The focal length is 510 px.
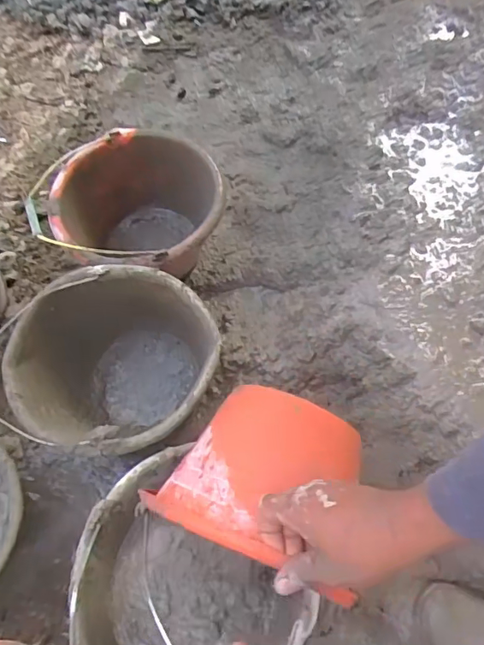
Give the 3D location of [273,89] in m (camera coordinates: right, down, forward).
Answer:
(0.080, -0.600, 1.314)

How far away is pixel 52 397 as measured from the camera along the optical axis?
0.795m

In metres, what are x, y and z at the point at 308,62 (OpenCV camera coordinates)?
(0.175, -0.689, 1.350)

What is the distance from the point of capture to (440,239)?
889 mm

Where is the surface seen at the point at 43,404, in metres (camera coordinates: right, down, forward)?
(-0.297, 0.122, 0.762)

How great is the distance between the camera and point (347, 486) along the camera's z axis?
1.340 ft

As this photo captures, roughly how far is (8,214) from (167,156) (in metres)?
0.378

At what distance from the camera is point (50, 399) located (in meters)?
0.786

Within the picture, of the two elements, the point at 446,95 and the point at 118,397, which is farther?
the point at 446,95

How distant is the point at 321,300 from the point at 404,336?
14.9cm

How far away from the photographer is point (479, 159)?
101.0 cm

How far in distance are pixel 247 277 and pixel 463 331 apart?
1.334 ft

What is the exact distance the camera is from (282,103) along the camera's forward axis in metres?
1.277

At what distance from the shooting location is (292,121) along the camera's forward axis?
1.231 meters

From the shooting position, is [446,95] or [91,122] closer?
[446,95]

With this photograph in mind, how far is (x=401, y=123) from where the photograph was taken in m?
1.037

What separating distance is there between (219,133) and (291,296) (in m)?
0.528

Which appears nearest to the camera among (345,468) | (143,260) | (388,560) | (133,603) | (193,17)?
(388,560)

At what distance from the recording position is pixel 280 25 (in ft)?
4.589

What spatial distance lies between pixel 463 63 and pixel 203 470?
1.046 metres

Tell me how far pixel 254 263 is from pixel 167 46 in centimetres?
73.3

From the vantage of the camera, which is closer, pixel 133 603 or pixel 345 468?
pixel 345 468

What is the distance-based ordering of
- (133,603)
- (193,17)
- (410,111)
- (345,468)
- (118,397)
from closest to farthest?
(345,468) → (133,603) → (118,397) → (410,111) → (193,17)
